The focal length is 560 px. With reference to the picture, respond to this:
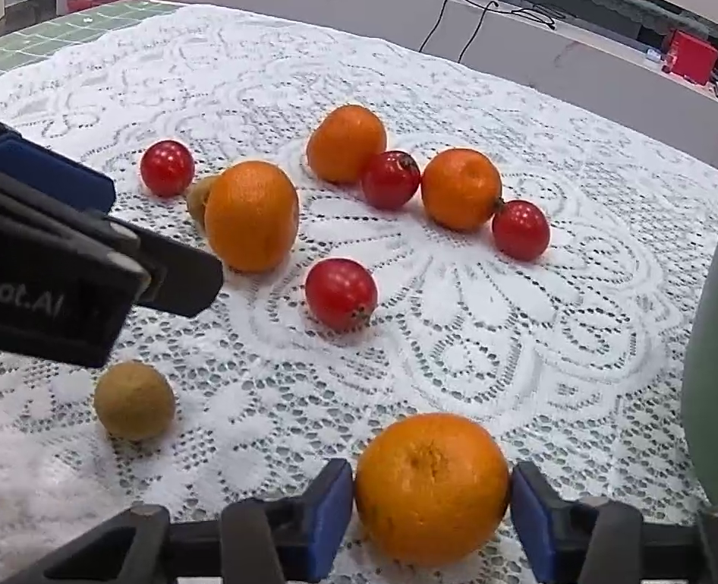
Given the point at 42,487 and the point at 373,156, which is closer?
the point at 42,487

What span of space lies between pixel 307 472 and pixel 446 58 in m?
1.564

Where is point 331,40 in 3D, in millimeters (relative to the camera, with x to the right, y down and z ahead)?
(-35, -268, 569)

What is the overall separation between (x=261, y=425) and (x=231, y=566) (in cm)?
12.1

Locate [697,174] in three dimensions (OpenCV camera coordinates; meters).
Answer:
(0.308, -0.116, 0.454)

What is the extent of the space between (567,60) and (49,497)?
1563 millimetres

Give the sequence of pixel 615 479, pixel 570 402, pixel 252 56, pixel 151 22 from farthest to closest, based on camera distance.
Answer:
pixel 151 22
pixel 252 56
pixel 570 402
pixel 615 479

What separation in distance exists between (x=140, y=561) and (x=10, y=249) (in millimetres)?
47

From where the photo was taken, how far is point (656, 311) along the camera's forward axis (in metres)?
0.273

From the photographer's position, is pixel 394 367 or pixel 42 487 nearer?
pixel 42 487

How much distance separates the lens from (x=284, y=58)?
0.502 metres

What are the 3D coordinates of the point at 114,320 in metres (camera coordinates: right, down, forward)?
(-0.039, 0.004, 0.084)

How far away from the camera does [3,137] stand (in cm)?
14.9

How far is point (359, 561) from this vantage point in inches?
6.23

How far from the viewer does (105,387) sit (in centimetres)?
17.1

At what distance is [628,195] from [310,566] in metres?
0.376

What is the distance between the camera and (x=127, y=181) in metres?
0.304

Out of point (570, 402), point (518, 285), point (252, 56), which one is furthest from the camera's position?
point (252, 56)

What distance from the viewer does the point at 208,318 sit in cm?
23.0

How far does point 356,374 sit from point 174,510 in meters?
0.087

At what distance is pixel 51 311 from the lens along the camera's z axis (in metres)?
0.076

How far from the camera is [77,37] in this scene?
534 millimetres
